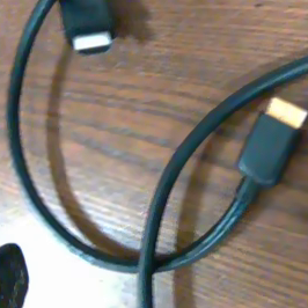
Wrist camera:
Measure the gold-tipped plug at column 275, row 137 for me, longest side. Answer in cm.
About 3cm.
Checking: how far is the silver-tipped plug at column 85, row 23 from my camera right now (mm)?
About 155mm.
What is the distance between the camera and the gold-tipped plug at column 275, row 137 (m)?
About 0.12m.
